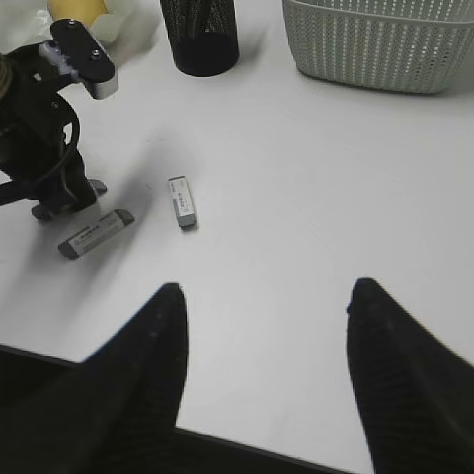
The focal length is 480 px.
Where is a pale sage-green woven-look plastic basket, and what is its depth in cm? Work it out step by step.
Pixel: (392, 44)
Opposite edges: (290, 46), (472, 46)
Size in pixels = 472 - 290 = 182 px
Actual size ≈ 16.9 cm
Distance = focal length × actual size / size in pixels = 480 × 16.9 / 182 = 44.6 cm
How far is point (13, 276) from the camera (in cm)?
37.4
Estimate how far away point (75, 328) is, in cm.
34.6
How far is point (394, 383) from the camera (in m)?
0.087
